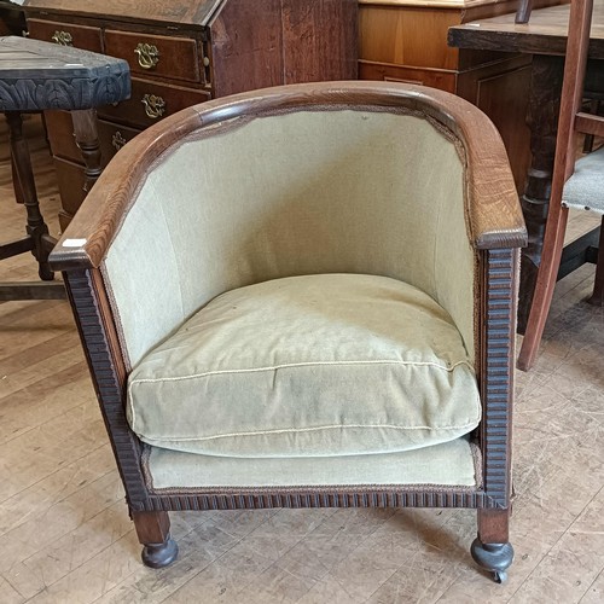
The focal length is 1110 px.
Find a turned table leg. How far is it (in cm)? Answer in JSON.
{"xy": [538, 170], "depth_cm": 215.8}
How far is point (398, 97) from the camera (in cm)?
182.0
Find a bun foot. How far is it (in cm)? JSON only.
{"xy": [493, 558], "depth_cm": 167.2}
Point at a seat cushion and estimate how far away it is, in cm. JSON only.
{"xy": [307, 373], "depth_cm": 154.8}
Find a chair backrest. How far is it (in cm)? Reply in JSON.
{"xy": [295, 202], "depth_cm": 190.4}
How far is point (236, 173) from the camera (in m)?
1.86
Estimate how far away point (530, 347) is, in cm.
217.1
